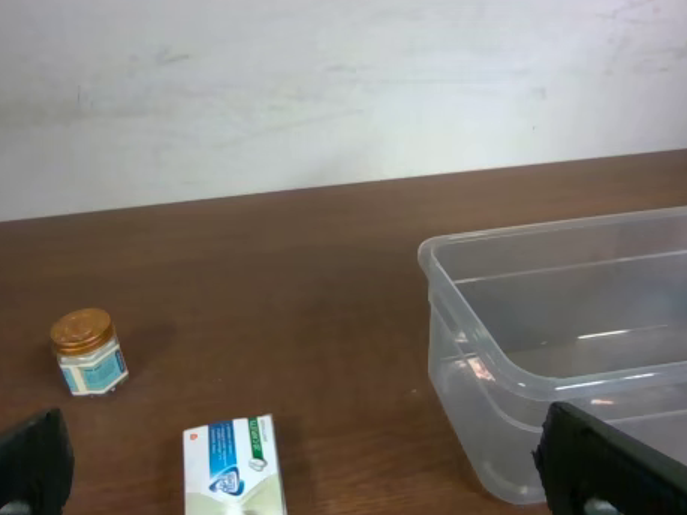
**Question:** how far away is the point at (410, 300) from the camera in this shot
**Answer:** Approximately 41.9 cm.

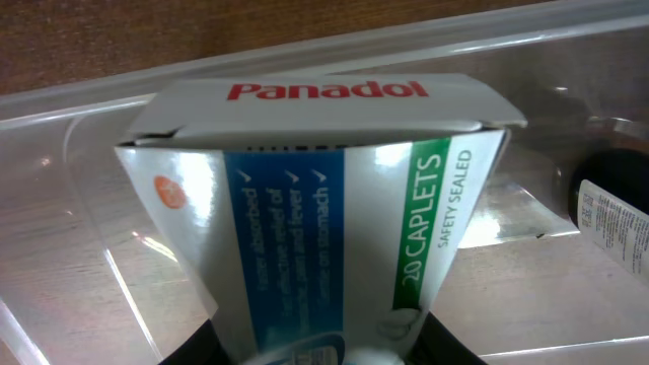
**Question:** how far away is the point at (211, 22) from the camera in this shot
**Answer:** Approximately 14.5 cm.

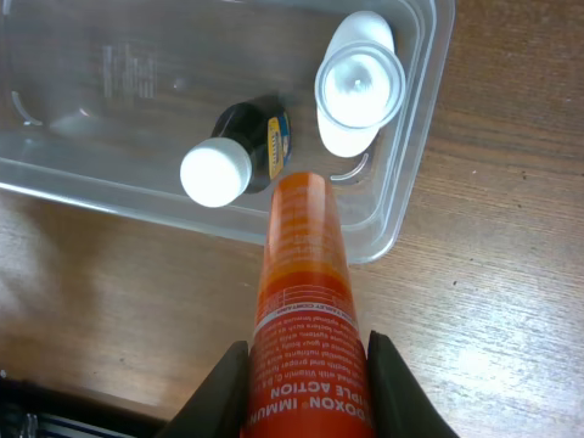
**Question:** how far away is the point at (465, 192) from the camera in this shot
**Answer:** Approximately 27.6 cm.

